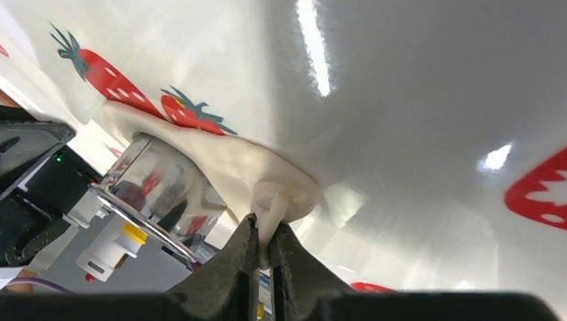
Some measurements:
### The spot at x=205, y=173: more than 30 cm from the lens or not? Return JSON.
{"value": false}

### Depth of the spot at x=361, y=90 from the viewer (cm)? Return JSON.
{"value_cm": 7.6}

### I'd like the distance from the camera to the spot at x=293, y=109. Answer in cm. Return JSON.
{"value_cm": 9.6}

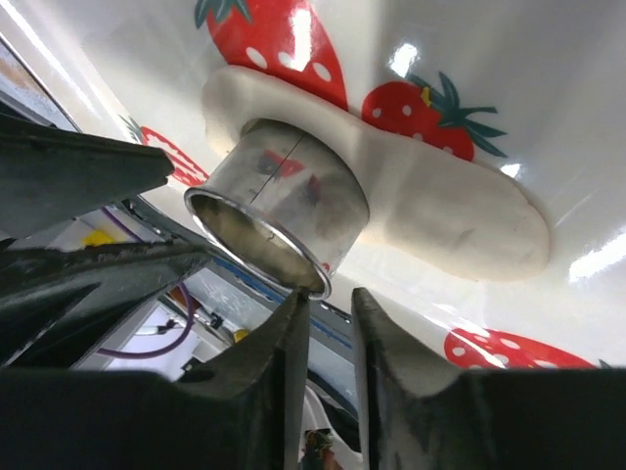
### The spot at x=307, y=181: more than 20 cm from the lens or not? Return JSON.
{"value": false}

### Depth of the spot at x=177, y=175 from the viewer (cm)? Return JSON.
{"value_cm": 25.9}

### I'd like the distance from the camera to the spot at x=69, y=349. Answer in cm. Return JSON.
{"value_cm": 13.9}

